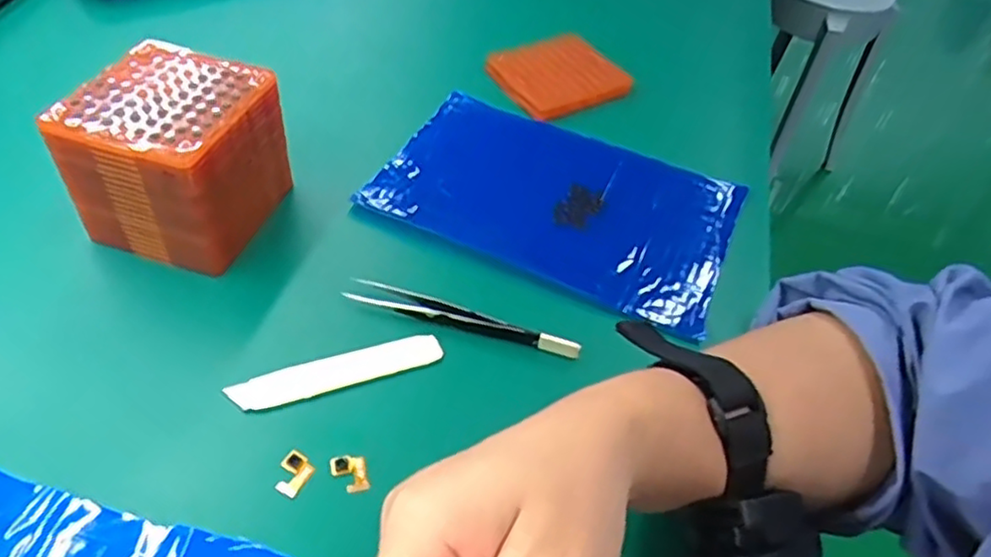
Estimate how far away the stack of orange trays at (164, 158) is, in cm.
36.9
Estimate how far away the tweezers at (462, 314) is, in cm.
35.2
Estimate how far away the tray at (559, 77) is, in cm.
52.5
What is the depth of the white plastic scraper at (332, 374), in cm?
32.8
